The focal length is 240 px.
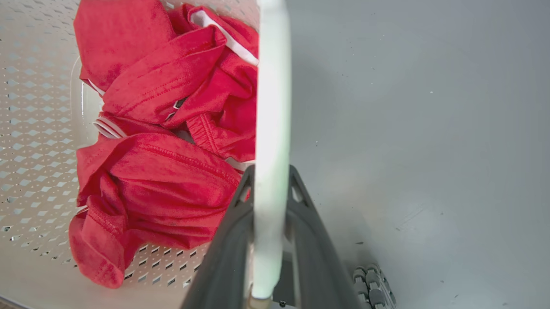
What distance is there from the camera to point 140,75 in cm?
21.0

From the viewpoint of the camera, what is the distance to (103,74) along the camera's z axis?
0.744 ft

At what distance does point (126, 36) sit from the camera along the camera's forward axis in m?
0.212

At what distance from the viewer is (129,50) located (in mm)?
215

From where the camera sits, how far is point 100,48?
219mm

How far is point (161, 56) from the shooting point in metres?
0.204
